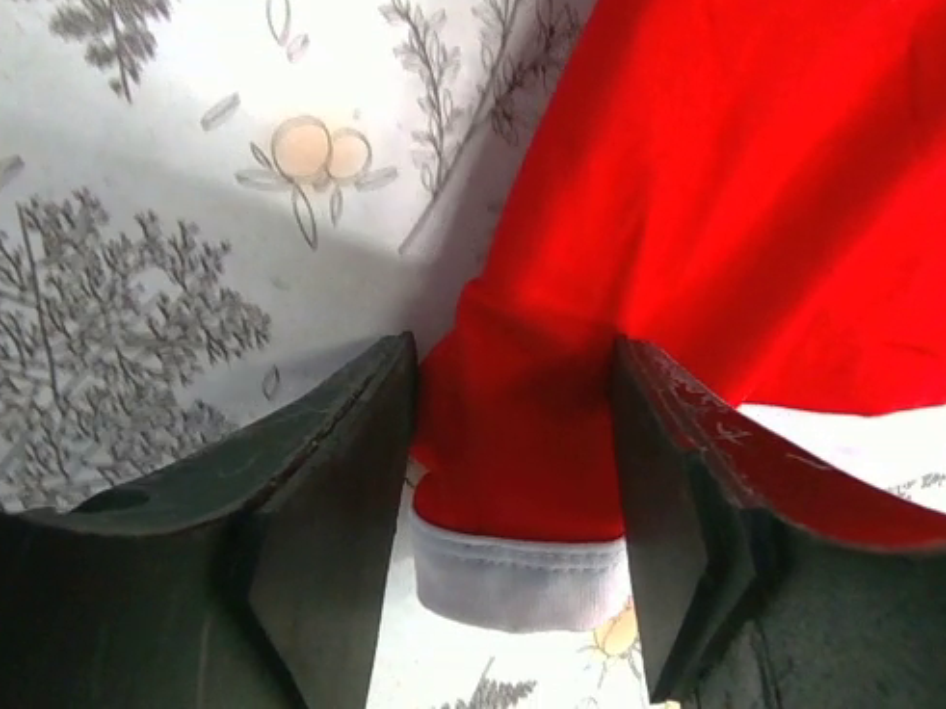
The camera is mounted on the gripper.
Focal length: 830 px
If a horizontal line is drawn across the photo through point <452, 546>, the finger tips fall above it.
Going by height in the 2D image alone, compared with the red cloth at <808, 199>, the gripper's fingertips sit lower.
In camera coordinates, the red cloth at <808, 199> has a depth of 17 cm.
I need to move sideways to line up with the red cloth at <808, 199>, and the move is 6 cm right.
